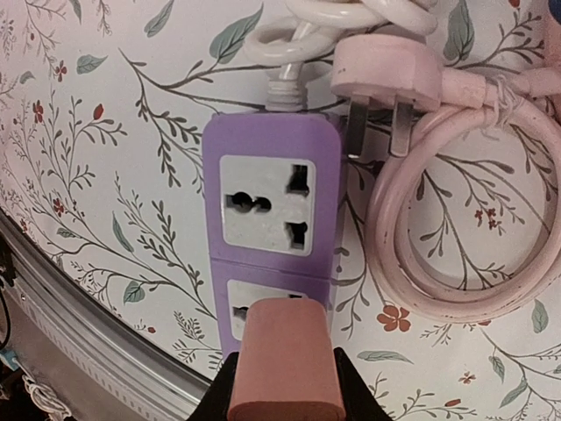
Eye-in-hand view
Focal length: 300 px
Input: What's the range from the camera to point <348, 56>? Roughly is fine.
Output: Around 8 centimeters.
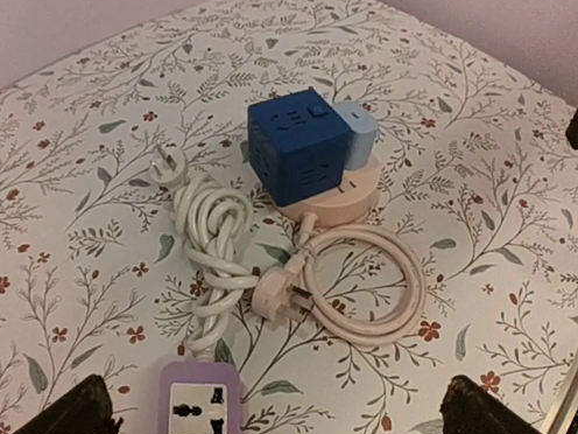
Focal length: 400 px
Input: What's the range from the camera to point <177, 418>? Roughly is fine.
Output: Around 20 centimeters.
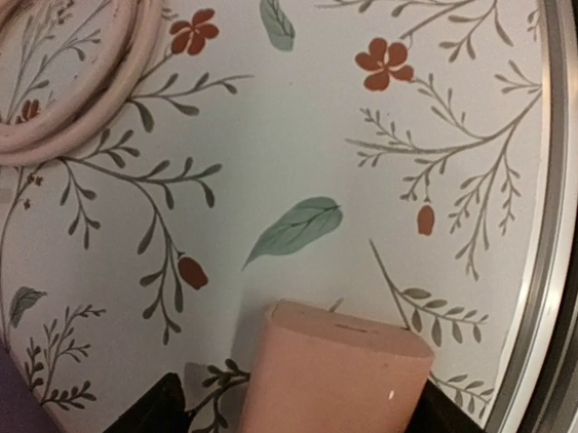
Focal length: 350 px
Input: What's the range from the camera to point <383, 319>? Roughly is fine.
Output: Around 10 centimeters.
